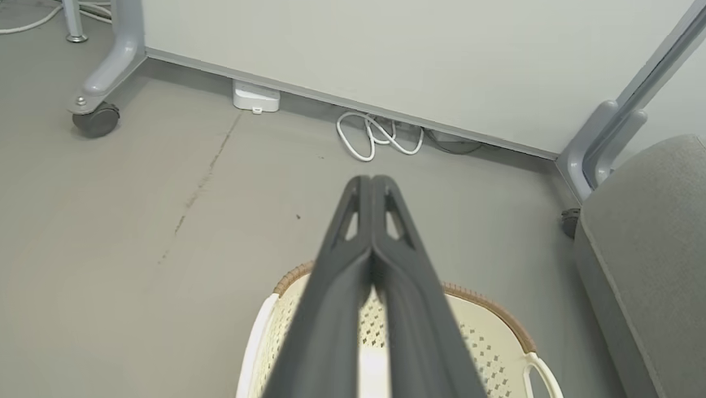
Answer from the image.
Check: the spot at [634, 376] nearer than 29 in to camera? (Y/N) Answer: Y.
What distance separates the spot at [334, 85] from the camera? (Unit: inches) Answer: I'd say 31 in.
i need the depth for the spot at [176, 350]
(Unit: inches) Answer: Around 20 in.
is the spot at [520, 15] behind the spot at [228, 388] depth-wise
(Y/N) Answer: Y.
